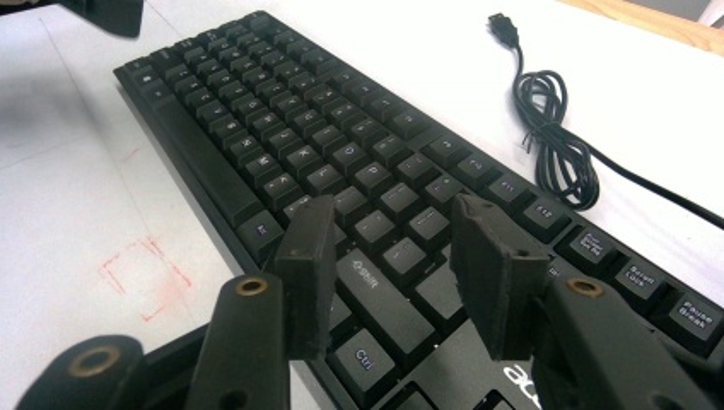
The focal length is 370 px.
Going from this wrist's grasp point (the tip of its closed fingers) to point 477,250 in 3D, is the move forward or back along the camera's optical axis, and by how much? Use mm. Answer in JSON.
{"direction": "back", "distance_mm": 28}

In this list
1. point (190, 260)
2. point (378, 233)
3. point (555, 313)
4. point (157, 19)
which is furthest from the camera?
point (157, 19)

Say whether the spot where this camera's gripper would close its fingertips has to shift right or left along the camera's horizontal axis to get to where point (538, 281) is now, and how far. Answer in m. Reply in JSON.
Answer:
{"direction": "right", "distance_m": 0.025}

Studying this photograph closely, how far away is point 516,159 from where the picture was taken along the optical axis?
0.213 meters

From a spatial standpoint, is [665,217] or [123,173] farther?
[123,173]

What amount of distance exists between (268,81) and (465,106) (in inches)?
5.08

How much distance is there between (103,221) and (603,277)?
0.237 meters

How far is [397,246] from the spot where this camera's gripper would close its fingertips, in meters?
0.042

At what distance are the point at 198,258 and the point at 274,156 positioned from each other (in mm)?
64

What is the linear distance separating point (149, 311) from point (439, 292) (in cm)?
12.5

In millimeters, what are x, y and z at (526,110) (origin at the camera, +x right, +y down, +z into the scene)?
(104, -59, 232)

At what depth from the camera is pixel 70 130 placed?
24.6 cm

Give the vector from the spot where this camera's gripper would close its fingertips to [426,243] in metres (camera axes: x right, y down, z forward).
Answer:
(0.018, 0.010, 0.041)

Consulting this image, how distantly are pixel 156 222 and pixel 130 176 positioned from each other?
44 millimetres

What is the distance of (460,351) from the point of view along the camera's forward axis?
12.9 cm

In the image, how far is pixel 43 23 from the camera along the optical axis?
34.9cm

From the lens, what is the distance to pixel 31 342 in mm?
154

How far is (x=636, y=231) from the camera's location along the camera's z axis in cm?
17.9

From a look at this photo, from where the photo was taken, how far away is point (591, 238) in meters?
0.150

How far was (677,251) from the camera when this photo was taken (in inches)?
6.75

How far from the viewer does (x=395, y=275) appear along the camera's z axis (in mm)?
147

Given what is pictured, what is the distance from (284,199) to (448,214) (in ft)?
0.248

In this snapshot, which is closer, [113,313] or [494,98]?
[113,313]

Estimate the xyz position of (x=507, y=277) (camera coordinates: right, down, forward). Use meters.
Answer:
(0.028, 0.014, 0.071)

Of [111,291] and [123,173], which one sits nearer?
[111,291]

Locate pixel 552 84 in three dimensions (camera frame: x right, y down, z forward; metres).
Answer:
(0.126, -0.079, 0.243)

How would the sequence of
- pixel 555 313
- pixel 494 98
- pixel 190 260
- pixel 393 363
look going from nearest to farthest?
pixel 555 313 → pixel 393 363 → pixel 190 260 → pixel 494 98
